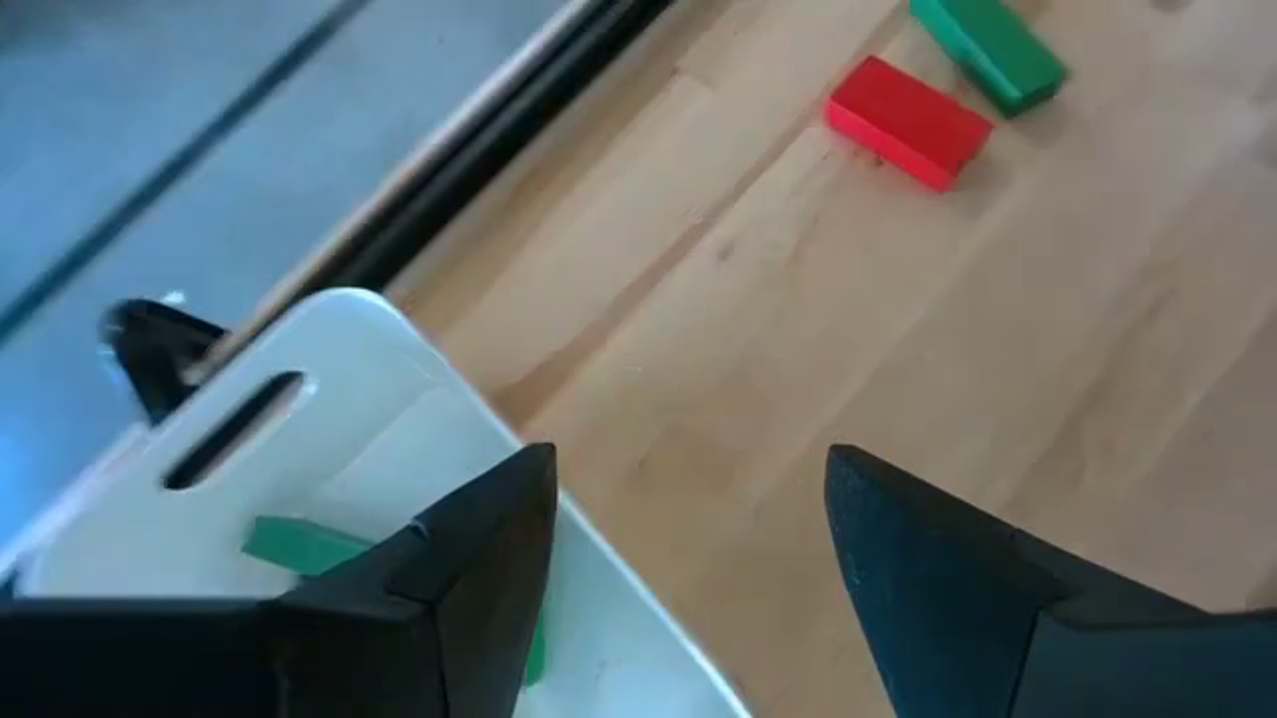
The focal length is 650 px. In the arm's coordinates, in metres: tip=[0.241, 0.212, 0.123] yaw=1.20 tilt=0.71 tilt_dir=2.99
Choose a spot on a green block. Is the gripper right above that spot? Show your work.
Green block: at (300, 539)
Spot straight below the gripper: (739, 539)
Error right in the picture: about -0.160 m
Error up in the picture: about 0.000 m
Picture right, in the arm's axes = (cos(yaw), sin(yaw)) = (cos(1.20), sin(1.20)) = (0.362, 0.932)
Picture up, in the arm's axes = (-sin(yaw), cos(yaw)) = (-0.932, 0.362)
Move = error right * picture right + error up * picture up = -0.160 * (0.362, 0.932) + 0.000 * (-0.932, 0.362) = (-0.058, -0.149) m
Target = tip + move = (0.241, 0.212) + (-0.058, -0.149) = (0.183, 0.063) m
Length of the move = sqrt((-0.058)^2 + (-0.149)^2) = 0.160 m
Lined up (within 0.02 m)? 0.160 >= 0.02, so no
